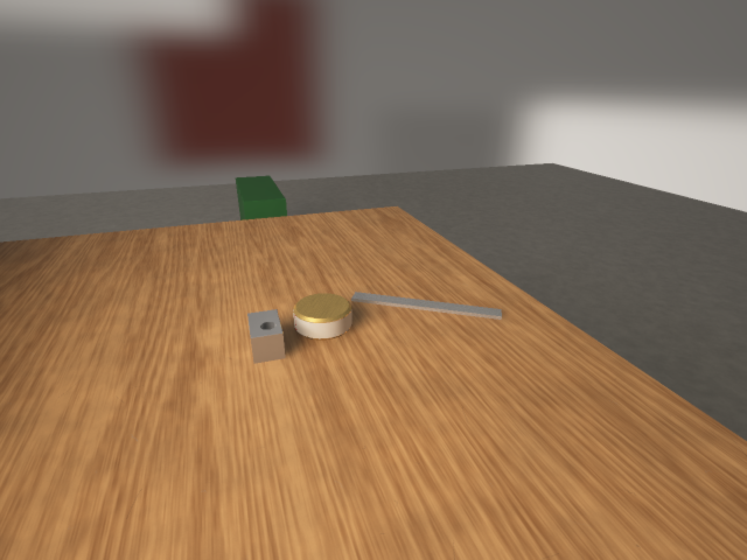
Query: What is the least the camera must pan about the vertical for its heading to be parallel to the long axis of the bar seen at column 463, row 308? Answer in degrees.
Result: 77 degrees
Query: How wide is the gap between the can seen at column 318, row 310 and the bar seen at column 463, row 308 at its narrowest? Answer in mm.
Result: 45 millimeters
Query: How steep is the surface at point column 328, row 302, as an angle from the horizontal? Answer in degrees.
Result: 0 degrees
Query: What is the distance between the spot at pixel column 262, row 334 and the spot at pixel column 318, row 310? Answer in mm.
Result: 94 millimeters
